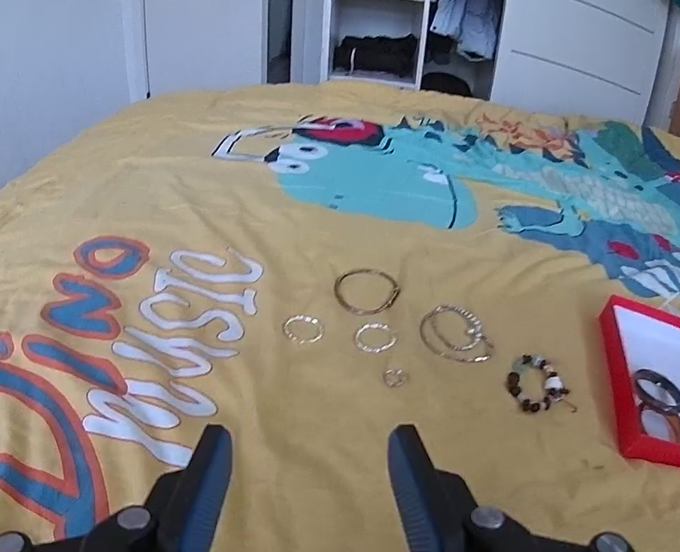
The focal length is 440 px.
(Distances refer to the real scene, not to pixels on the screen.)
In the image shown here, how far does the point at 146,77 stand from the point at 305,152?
1.875 metres

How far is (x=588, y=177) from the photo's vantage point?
0.853 m

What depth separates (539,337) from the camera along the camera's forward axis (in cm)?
43.8

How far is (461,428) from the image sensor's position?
33.8 cm

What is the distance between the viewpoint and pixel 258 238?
536 mm

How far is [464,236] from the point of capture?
0.584 meters

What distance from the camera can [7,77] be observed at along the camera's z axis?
1.202 meters

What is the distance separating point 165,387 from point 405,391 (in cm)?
20.5

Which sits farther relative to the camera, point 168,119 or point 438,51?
point 438,51

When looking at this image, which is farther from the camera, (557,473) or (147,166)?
(147,166)

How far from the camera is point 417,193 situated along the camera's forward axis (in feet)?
2.229

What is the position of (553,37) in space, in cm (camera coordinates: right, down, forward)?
(82.8, -93.7, 135.5)

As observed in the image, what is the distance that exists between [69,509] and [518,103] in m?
1.791

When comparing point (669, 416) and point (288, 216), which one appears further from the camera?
point (288, 216)

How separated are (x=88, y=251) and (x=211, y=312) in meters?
0.212

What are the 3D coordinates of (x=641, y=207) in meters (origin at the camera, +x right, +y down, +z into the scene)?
(0.658, -0.167, 0.780)

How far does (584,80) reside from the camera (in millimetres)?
1432
